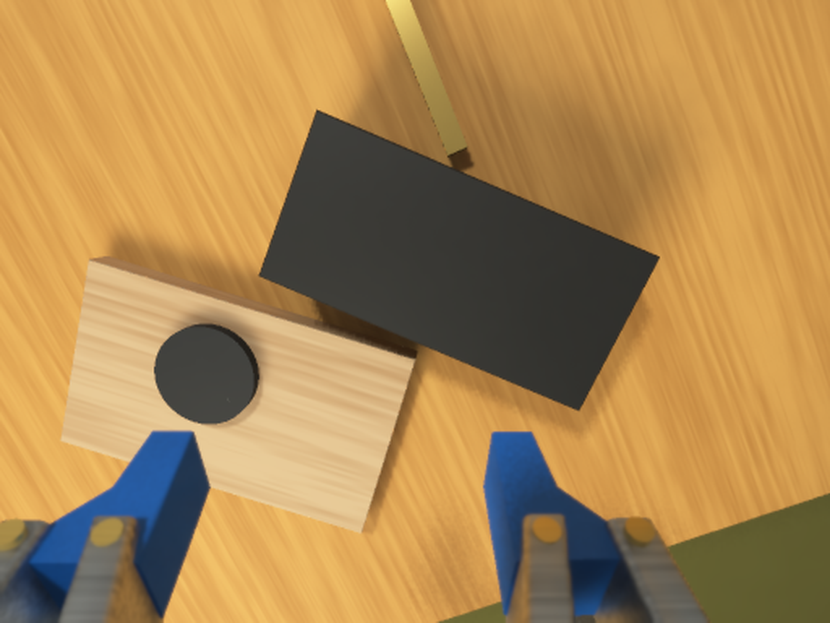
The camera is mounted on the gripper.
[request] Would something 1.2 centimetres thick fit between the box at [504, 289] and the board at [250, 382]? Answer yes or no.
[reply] Yes
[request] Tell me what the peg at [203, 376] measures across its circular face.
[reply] ~5.4 centimetres
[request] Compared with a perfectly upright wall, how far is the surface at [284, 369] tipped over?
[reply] ~90°
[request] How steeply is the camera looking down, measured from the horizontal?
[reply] ~77°
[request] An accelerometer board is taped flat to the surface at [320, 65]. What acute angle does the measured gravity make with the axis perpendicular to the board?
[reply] ~0°
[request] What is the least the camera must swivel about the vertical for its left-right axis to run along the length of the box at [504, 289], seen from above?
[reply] ~23°
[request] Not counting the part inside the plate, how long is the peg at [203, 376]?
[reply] ~0.7 centimetres
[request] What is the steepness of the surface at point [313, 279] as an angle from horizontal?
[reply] ~0°
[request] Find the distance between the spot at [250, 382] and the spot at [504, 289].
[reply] ~14.3 centimetres
